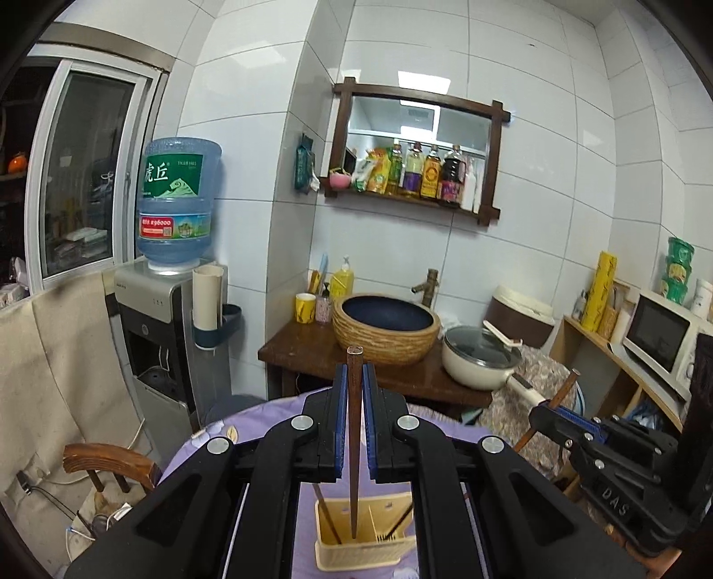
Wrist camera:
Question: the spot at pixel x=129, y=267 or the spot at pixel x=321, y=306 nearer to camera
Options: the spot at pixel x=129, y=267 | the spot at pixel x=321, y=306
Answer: the spot at pixel x=129, y=267

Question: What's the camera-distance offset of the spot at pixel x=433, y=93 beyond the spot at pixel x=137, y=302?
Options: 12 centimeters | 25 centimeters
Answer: 25 centimeters

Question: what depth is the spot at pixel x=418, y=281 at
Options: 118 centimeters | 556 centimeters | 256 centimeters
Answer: 118 centimeters

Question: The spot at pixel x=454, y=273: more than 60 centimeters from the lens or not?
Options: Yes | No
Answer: Yes

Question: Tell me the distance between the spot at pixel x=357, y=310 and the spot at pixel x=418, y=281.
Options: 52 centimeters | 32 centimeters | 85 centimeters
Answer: 32 centimeters

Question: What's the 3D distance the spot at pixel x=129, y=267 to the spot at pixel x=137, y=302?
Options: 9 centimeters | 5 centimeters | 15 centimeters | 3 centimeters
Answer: 15 centimeters

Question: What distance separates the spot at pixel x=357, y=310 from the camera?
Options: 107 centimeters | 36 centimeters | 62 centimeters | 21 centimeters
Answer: 107 centimeters

